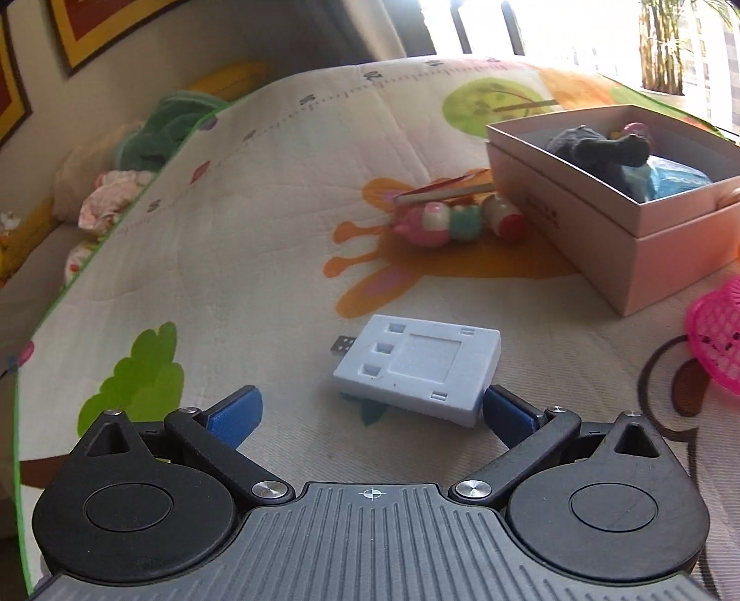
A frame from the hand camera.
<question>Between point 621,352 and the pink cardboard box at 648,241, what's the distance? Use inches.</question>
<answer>2.3 in</answer>
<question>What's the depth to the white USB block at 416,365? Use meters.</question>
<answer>0.164 m</answer>
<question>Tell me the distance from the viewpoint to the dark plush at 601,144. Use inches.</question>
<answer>6.6 in</answer>
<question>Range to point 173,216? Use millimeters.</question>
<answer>412 mm</answer>
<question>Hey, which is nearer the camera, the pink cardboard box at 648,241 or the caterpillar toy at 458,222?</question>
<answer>the pink cardboard box</answer>
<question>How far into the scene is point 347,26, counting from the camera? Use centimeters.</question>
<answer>60.5 cm</answer>
